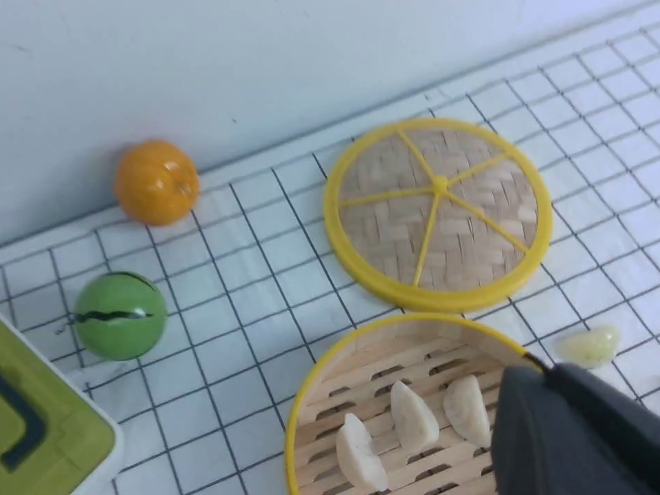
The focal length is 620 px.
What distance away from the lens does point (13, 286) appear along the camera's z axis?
23.54 inches

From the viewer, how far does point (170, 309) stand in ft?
1.956

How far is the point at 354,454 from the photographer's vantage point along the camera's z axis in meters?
0.482

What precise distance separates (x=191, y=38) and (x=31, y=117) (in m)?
0.157

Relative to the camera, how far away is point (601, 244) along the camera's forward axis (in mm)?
662

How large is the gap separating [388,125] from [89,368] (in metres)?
0.400

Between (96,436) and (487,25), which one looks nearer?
(96,436)

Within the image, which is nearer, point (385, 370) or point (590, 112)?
point (385, 370)

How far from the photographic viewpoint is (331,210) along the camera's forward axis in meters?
0.638

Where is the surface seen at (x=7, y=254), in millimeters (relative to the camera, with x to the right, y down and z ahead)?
(-327, 7, 620)

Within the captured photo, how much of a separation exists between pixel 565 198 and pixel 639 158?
110 millimetres

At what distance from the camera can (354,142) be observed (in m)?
0.715

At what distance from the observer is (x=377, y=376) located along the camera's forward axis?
0.547 metres

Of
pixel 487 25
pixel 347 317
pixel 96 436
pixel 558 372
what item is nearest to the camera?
pixel 558 372

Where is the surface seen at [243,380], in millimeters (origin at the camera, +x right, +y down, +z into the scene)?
(-78, 120, 556)

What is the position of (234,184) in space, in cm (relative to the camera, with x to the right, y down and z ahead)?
(-10.5, -7.0, 68.4)

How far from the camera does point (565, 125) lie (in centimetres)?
75.4

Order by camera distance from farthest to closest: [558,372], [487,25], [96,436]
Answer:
[487,25], [96,436], [558,372]

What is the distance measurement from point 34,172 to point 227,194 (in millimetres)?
194

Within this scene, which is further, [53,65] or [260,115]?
[260,115]

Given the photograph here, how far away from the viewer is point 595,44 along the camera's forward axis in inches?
32.80

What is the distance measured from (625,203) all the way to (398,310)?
11.51 inches

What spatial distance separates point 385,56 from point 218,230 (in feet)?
0.886
